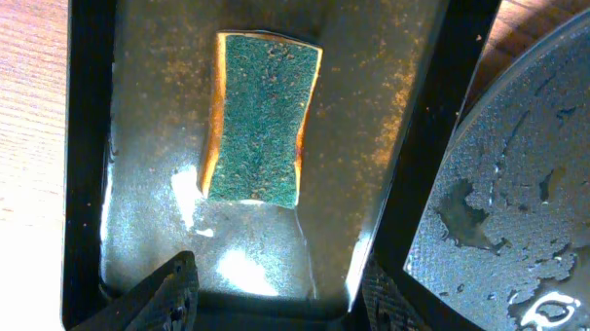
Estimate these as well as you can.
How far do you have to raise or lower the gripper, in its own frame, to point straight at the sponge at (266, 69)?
Offset is 4.2cm up.
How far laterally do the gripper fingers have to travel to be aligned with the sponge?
Should be 0.7cm to the left.
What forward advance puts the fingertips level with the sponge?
About 8.7cm along the axis.
